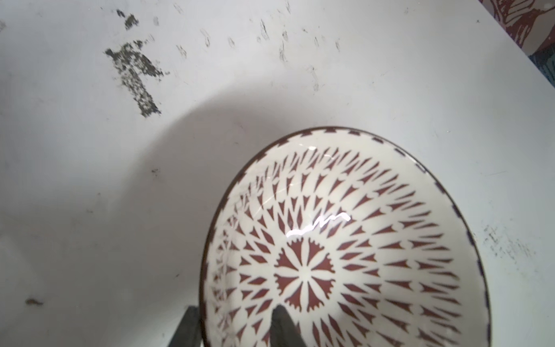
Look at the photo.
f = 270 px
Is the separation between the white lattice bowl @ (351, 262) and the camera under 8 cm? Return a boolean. False
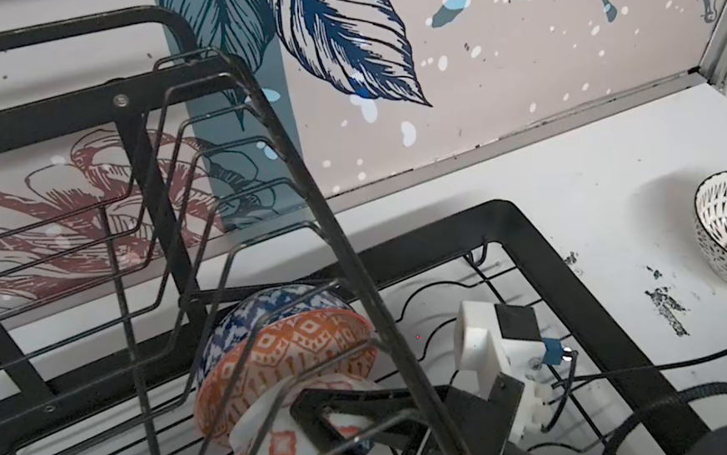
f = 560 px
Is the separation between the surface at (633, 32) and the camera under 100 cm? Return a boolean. True
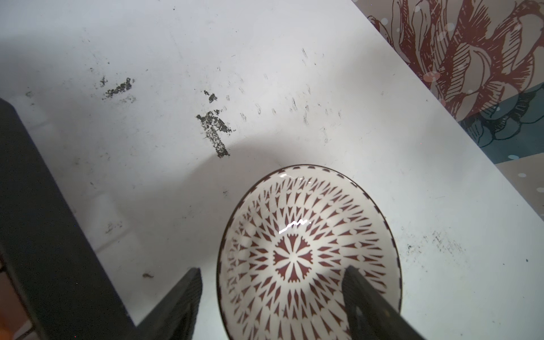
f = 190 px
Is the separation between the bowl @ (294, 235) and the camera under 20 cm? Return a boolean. True
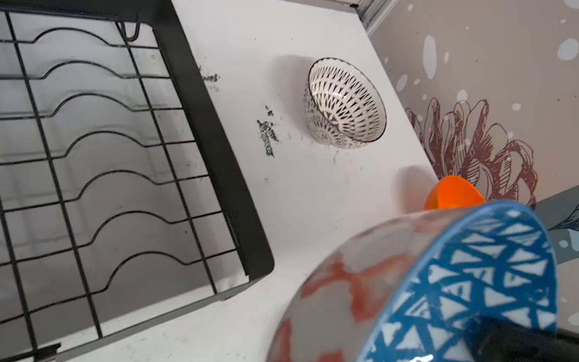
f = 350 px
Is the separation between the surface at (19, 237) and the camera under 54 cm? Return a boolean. True
